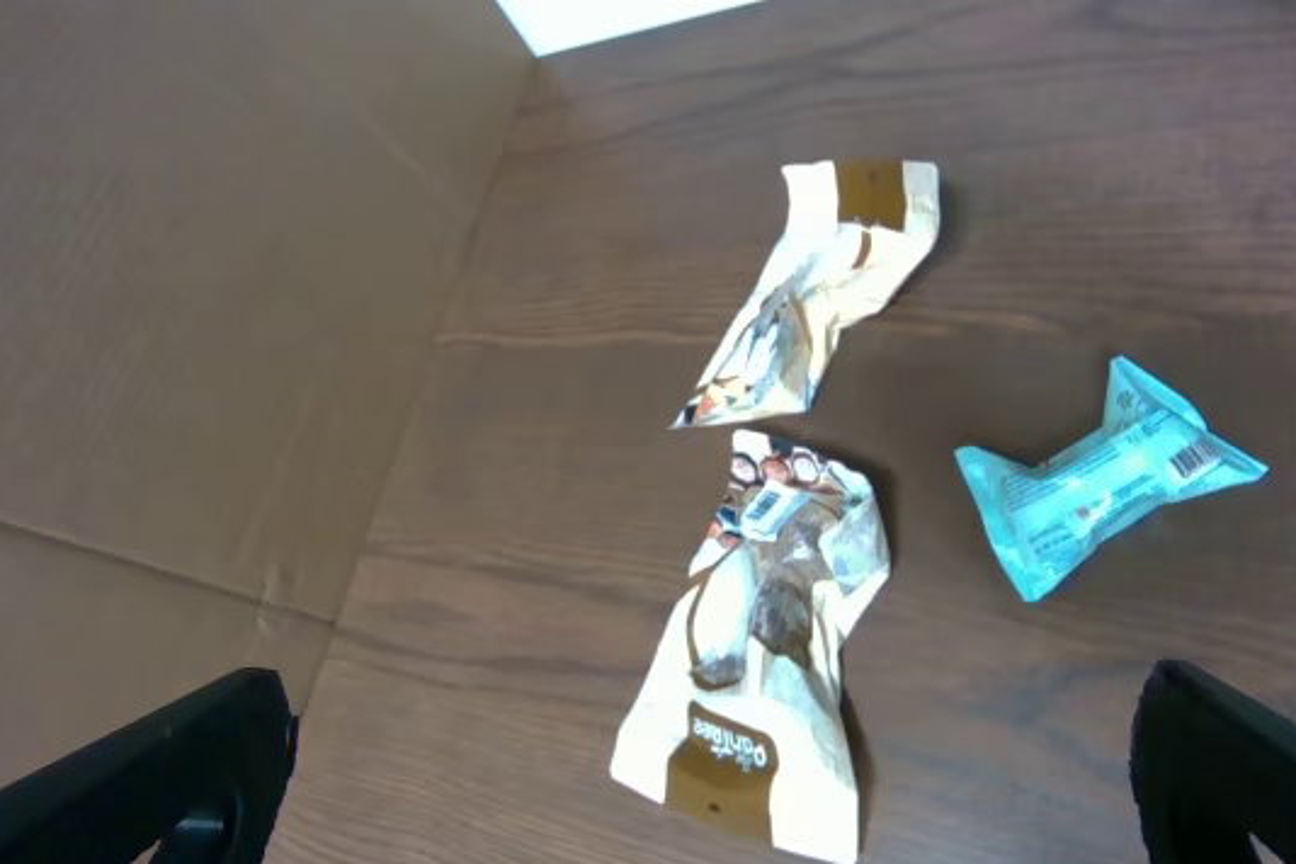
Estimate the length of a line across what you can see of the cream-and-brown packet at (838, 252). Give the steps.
Actual size ≈ 17.7 cm
Edge pixels: (769, 414), (877, 162)
Size in the image = √((877 − 769)² + (414 − 162)²) = 274 px
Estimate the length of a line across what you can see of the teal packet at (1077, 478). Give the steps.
Actual size ≈ 11.3 cm
Edge pixels: (987, 528), (1197, 412)
Size in the image = √((1197 − 987)² + (528 − 412)²) = 240 px
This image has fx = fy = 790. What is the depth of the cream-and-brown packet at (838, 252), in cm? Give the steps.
Depth = focal length × actual size / size in the image = 790 × 17.7 / 274 = 51.0 cm
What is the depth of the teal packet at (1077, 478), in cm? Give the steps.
Depth = focal length × actual size / size in the image = 790 × 11.3 / 240 = 37.2 cm
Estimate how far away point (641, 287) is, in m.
0.625
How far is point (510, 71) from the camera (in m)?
0.796
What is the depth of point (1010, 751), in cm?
38.8
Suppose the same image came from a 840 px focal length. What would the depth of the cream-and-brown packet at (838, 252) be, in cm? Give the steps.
Depth = focal length × actual size / size in the image = 840 × 17.7 / 274 = 54.3 cm
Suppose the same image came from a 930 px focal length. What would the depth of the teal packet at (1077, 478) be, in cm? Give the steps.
Depth = focal length × actual size / size in the image = 930 × 11.3 / 240 = 43.8 cm
